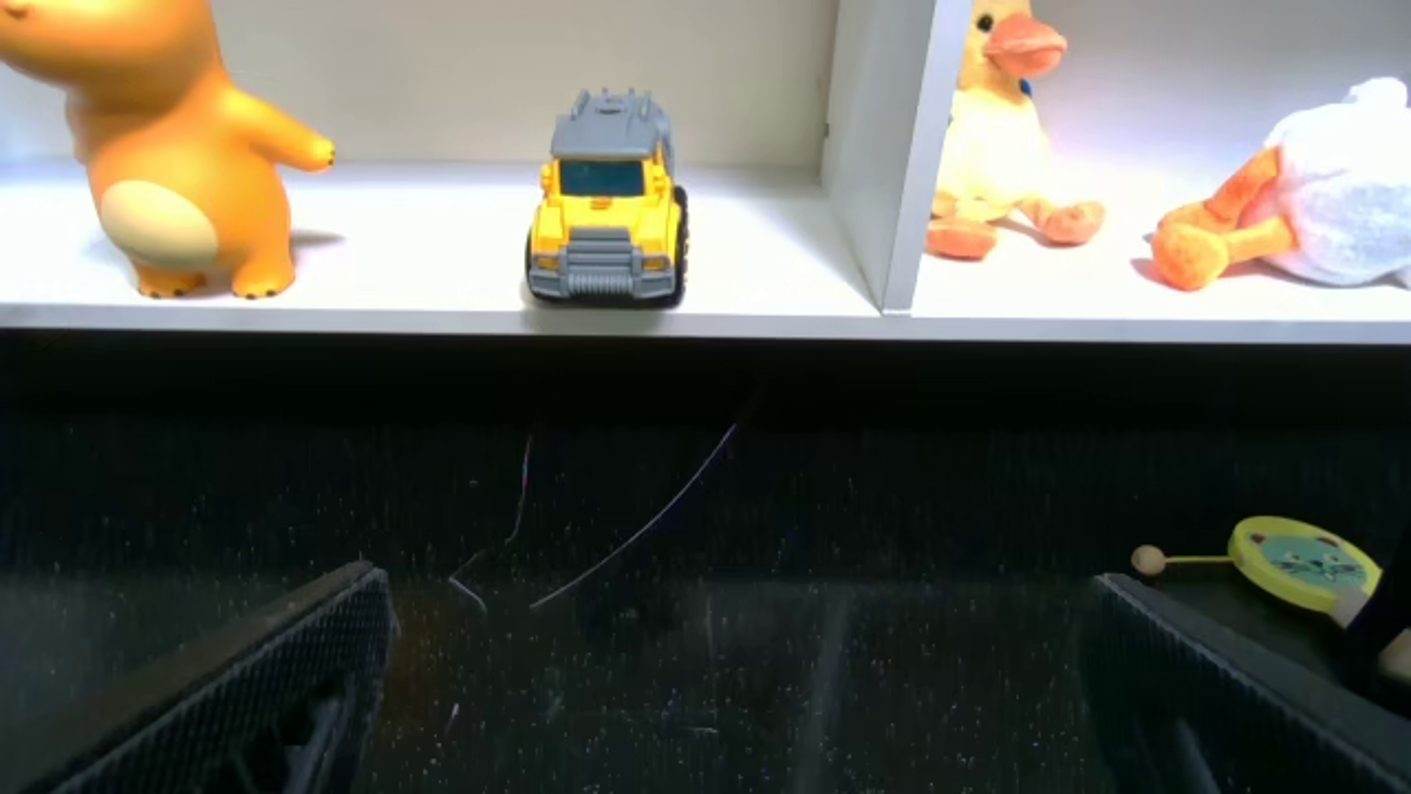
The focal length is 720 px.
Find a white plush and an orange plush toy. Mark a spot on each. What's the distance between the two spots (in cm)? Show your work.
White plush: pixel (1339, 190), depth: about 29.3 cm
Orange plush toy: pixel (184, 142), depth: about 26.6 cm
Gap across the image: about 45.9 cm
Depth gap = 29.3 - 26.6 = 2.7 cm
Straight-line distance = sqrt(gap across the image^2 + depth gap^2) = sqrt(45.9^2 + 2.7^2) = 46.0 cm
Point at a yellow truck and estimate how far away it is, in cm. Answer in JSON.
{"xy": [605, 252], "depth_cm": 26.8}
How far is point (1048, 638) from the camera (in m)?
0.280
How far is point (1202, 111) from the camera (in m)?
0.420
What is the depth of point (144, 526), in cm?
32.0
